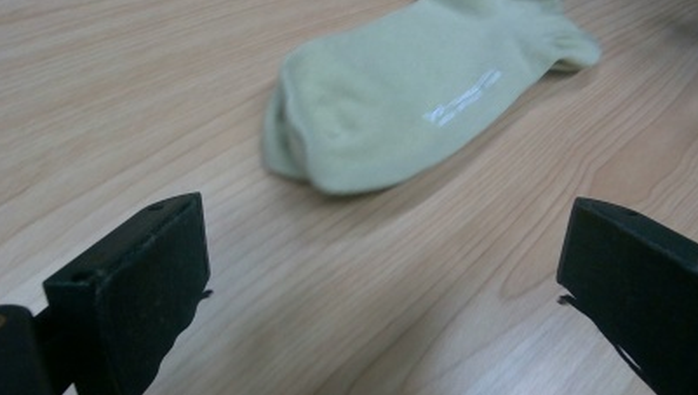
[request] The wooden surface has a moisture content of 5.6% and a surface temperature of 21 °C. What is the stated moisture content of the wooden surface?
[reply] 5.6%
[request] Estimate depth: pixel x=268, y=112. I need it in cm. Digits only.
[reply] 16.2
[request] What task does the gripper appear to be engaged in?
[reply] Approaching a sock to grasp it
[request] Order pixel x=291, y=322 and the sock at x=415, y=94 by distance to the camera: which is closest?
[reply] pixel x=291, y=322
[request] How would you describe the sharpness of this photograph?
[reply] The photograph is somewhat soft and blurry.
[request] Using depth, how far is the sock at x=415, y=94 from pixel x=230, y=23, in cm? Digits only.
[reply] 9.8
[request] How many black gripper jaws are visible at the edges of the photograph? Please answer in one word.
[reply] Two
